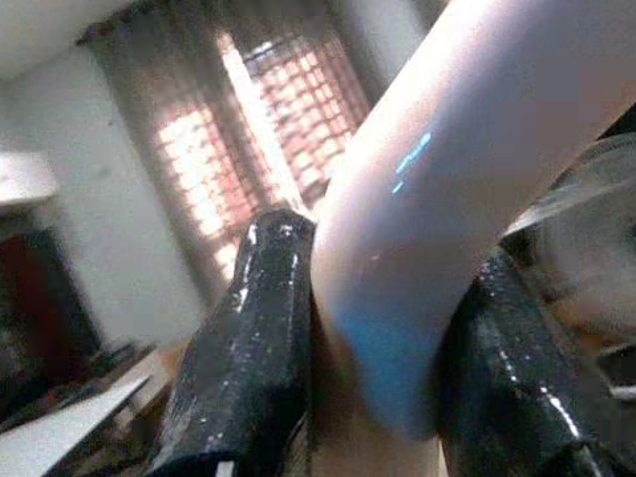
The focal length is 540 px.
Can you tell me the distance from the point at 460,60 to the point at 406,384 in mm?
40

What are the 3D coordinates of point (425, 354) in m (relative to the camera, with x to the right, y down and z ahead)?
(0.013, 0.014, 0.068)

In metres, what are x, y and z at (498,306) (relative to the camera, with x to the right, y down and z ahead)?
(0.021, 0.008, 0.063)

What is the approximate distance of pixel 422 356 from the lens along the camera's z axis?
6.9cm

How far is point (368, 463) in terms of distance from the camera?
7.8 centimetres

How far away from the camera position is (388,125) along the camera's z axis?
64 millimetres

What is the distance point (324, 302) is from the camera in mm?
71

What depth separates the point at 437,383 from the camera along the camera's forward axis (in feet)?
0.232

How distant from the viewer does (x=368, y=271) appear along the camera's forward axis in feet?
0.214

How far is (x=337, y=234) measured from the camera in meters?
0.068

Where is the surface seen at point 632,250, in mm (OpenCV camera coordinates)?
(606, 23, 1034)

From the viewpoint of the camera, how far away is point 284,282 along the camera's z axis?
7.1cm

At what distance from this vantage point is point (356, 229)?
0.215 ft

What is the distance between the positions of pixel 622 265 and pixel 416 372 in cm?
112.3
